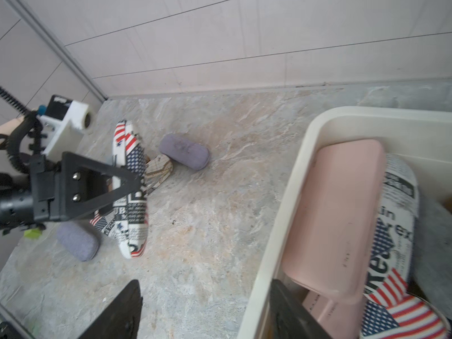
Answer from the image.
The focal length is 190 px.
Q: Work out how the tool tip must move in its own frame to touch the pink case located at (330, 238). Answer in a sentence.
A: Move 0.125 m to the right, 0.044 m down and 0.082 m forward.
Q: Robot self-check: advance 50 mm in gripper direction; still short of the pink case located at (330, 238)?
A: Yes.
